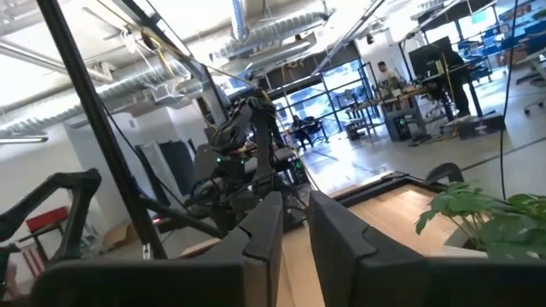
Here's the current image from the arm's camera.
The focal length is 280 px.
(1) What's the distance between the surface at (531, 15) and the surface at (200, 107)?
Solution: About 5.36 m
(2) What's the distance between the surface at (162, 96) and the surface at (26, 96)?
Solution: About 1.74 m
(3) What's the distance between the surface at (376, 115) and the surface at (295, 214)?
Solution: About 4.93 m
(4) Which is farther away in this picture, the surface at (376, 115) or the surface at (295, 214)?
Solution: The surface at (376, 115)
